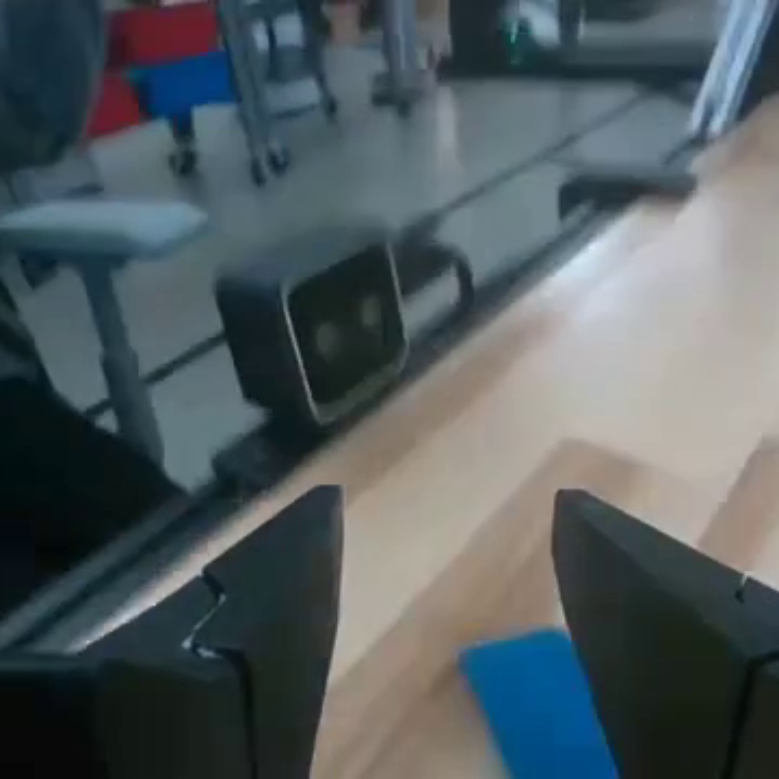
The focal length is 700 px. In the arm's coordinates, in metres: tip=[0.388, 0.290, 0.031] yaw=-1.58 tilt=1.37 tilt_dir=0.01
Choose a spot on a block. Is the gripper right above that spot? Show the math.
Block: at (537, 697)
Where the gripper would land: (460, 691)
Offset right in the image ≈ 0.014 m
Offset up in the image ≈ -0.003 m
Image right, in the arm's axes = (cos(yaw), sin(yaw)) = (cos(-1.58), sin(-1.58)) = (-0.009, -1.000)
Image up, in the arm's axes = (-sin(yaw), cos(yaw)) = (1.000, -0.009)
Move = offset right × image right + offset up × image up = 0.014 × (-0.009, -1.000) + (-0.003) × (1.000, -0.009) = (-0.003, -0.014) m
Target = tip + move = (0.388, 0.290) + (-0.003, -0.014) = (0.385, 0.276) m
Distance to move = √((-0.003)² + (-0.014)²) = 0.014 m
Lined up (within 0.02 m)? 0.014 < 0.02, so yes
